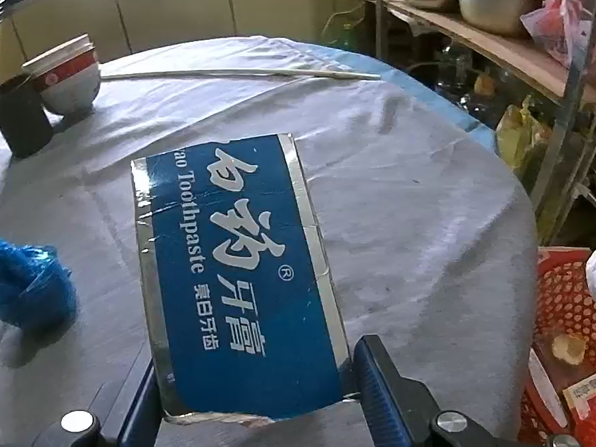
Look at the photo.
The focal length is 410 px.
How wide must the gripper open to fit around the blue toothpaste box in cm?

About 5.3 cm

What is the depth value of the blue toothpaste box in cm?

About 11.2 cm

